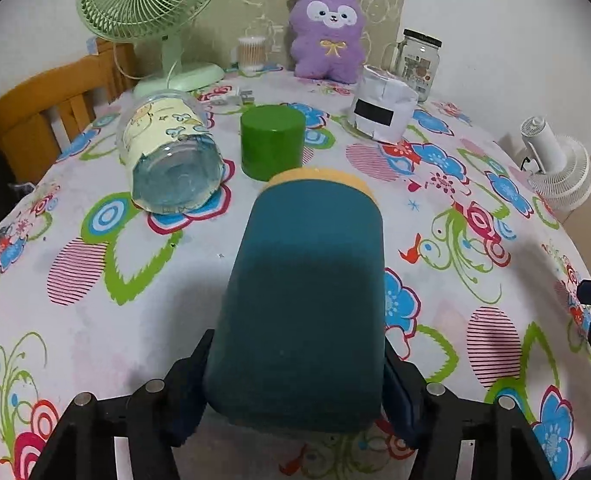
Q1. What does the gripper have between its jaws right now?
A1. A dark teal, cup-like object

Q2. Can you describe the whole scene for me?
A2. A table with a colourful floral cloth holds a clear container with a torn label, a green cylinder, a white paper-wrapped item, a glass jar with a dark lid and a purple toy animal. A pale green fan stands at the back left, near a wooden chair, and a white fan is visible on the right. In the foreground, a black gripper is around a dark teal object.

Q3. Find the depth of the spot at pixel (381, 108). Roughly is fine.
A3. 24 centimeters

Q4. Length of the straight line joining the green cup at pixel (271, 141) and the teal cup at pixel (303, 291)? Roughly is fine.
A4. 13 centimeters

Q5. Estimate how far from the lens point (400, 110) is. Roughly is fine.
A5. 24 centimeters

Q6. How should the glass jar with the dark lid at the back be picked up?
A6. Grip it gently but securely around its body and keep it upright, since glass can break.

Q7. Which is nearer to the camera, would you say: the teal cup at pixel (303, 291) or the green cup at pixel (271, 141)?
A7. The teal cup

